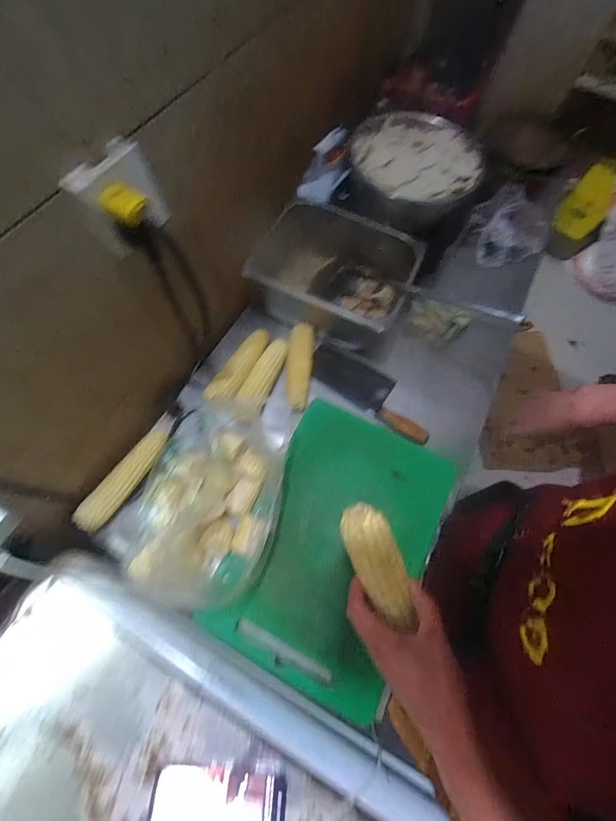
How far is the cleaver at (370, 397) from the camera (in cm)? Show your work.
Opposite edges: (313, 359), (428, 434)
Real size ≈ 30.6 cm
Size in the image = sqrt((428 - 313)^2 + (434 - 359)^2) = 137 px
Focal length ≈ 340 px
Distance from the camera = focal length * real size / size in the image = 340 * 30.6 / 137 = 75.9 cm
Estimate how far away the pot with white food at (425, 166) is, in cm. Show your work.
Opposite edges: (349, 172), (484, 172)
Real size ≈ 30.8 cm
Size in the image = 484 - 349 = 135 px
Distance from the camera = focal length * real size / size in the image = 340 * 30.8 / 135 = 77.6 cm
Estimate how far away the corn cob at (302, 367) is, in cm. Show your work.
Opposite edges: (304, 323), (294, 411)
Real size ≈ 19.2 cm
Size in the image = sqrt((304 - 294)^2 + (411 - 323)^2) = 89 px
Distance from the camera = focal length * real size / size in the image = 340 * 19.2 / 89 = 73.3 cm
